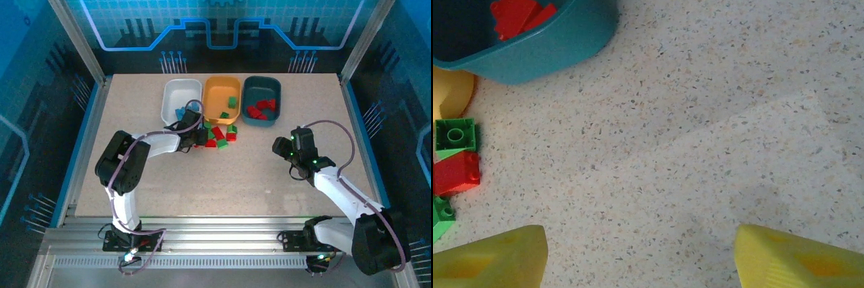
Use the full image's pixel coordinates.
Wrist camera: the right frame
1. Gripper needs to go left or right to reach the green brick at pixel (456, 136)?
left
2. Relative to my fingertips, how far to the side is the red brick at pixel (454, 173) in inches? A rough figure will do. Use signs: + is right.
-7
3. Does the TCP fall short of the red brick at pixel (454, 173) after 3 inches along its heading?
Yep.
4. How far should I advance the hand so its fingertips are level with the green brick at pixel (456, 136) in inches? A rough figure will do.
7
